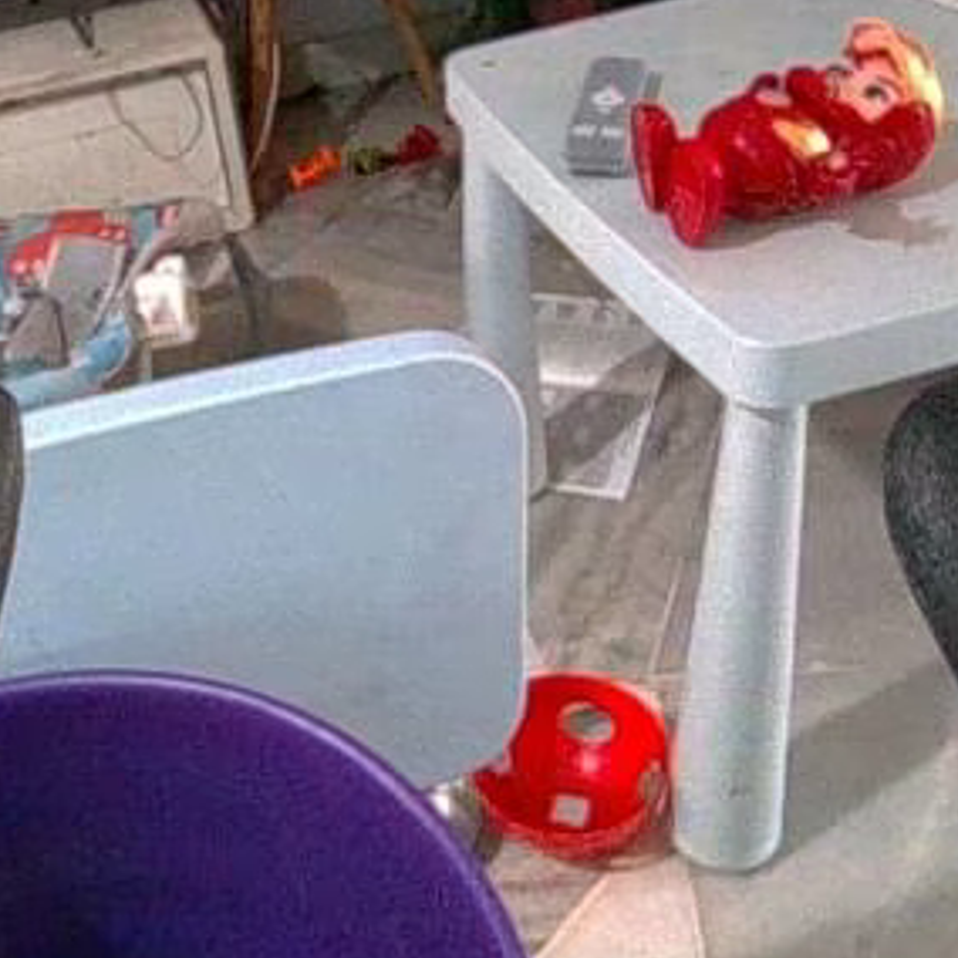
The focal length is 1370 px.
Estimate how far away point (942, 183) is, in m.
0.86
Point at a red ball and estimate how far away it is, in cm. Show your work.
Location: (578, 760)
Endpoints: (540, 852), (624, 683)
Size in pixels = sqrt((624 - 540)**2 + (852 - 683)**2) = 189 px
Physical size ~ 14.3 cm
Depth = focal length * physical size / size in pixels = 1370 * 14.3 / 189 = 103.7 cm
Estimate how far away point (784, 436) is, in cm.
79.2
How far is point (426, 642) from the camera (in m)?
0.53
